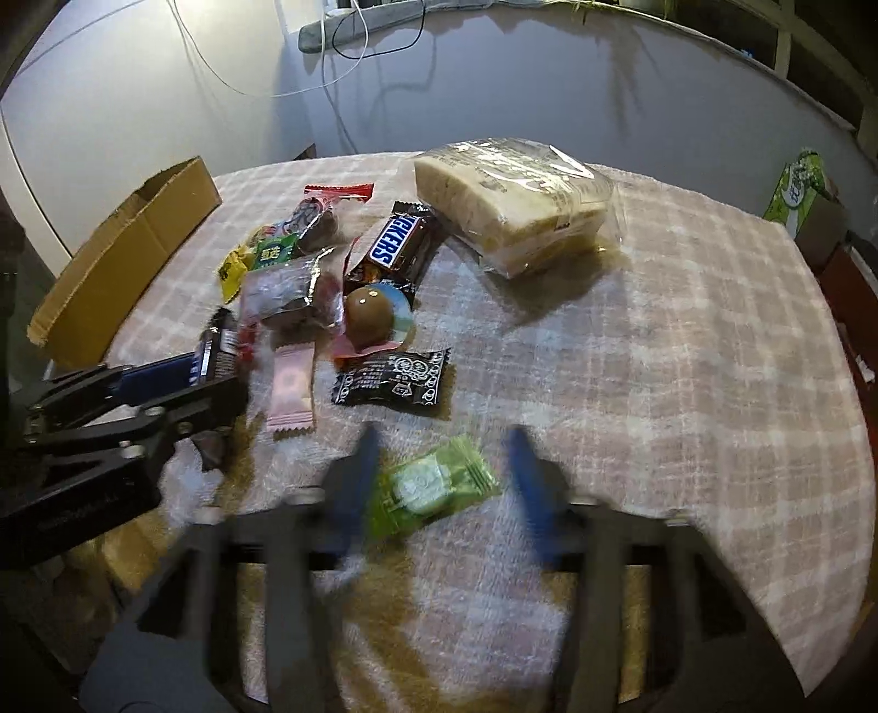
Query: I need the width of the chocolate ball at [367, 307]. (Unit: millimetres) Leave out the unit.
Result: 22
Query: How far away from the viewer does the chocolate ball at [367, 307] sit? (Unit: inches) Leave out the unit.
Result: 5.9
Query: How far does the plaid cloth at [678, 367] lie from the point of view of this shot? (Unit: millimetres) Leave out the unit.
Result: 134
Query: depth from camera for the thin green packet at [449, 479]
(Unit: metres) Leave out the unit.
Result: 0.117
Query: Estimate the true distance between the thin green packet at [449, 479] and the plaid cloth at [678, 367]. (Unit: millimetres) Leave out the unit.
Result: 119
